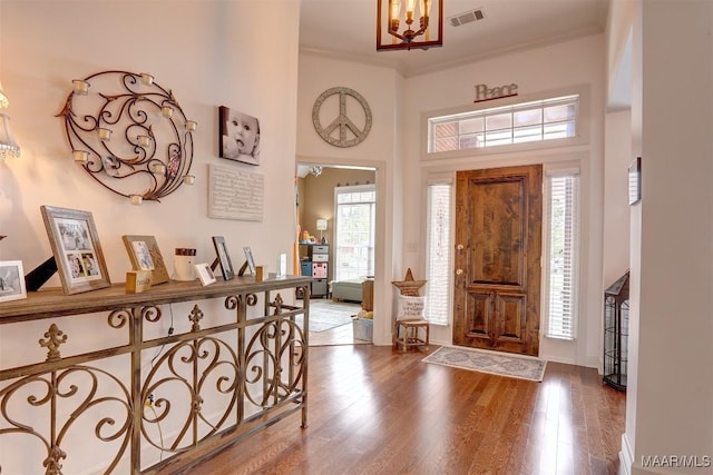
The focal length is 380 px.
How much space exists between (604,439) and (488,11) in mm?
3800

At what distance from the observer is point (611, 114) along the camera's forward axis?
3768mm

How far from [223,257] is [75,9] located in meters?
1.40

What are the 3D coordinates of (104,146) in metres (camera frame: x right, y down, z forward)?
(-1.27, -0.46, 1.89)

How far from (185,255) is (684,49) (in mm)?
2776

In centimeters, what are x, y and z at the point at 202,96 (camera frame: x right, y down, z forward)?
(-97, -89, 237)

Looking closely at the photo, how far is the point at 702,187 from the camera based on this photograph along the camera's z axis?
1824mm

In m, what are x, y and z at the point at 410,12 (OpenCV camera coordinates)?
(0.31, -1.29, 2.15)

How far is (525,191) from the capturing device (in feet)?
14.0

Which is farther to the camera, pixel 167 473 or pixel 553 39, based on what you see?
pixel 553 39

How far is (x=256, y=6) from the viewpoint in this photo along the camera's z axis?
2.70 m

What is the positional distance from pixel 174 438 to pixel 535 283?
12.2ft

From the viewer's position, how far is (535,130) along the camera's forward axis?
4.30 meters

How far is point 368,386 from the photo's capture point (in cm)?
332

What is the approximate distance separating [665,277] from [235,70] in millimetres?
2809

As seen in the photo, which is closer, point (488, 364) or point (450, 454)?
point (450, 454)

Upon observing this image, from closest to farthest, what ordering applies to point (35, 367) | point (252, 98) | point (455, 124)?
point (35, 367) → point (252, 98) → point (455, 124)

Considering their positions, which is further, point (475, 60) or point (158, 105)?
point (475, 60)

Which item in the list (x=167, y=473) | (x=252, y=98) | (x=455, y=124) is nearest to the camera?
(x=167, y=473)

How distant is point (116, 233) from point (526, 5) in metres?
4.01

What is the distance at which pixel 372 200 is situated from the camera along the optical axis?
8.90 metres

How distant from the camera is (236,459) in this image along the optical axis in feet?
7.16

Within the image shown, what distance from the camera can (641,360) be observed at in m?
1.92
